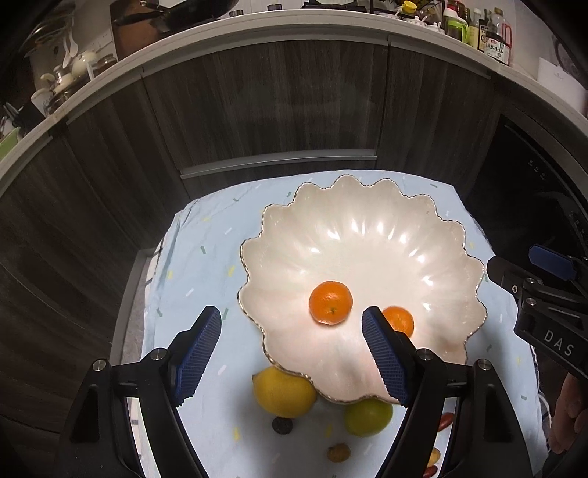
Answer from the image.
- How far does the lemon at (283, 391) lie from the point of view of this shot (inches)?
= 6.6
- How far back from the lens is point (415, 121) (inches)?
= 18.8
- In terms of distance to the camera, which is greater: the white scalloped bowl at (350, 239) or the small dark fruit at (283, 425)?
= white scalloped bowl
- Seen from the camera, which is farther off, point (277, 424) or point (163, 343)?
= point (163, 343)
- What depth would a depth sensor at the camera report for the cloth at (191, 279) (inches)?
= 11.5
